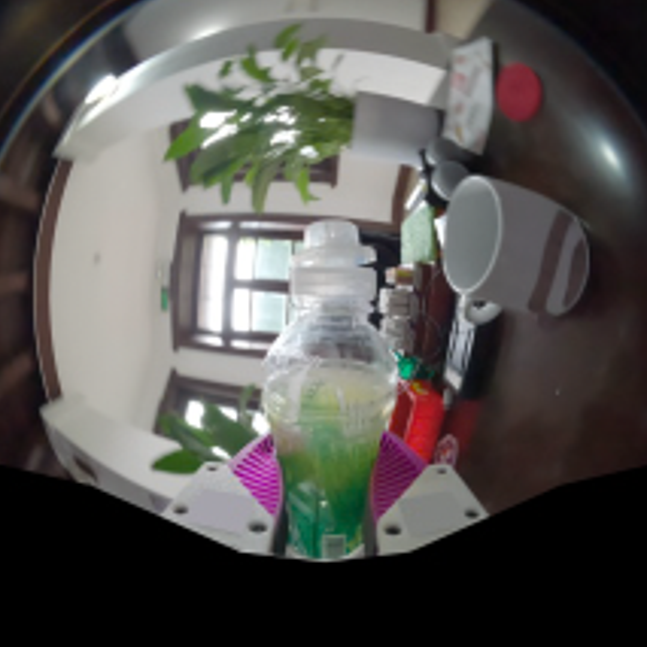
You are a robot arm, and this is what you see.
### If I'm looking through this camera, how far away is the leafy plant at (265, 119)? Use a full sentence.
The depth of the leafy plant at (265, 119) is 0.396m.

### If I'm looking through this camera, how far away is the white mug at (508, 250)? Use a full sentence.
The depth of the white mug at (508, 250) is 0.113m.

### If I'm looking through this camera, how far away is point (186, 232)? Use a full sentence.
The depth of point (186, 232) is 3.151m.

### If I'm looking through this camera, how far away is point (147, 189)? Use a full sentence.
The depth of point (147, 189) is 2.463m.

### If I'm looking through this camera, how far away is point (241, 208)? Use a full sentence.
The depth of point (241, 208) is 3.098m.

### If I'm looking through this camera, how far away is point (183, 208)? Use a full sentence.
The depth of point (183, 208) is 3.055m.

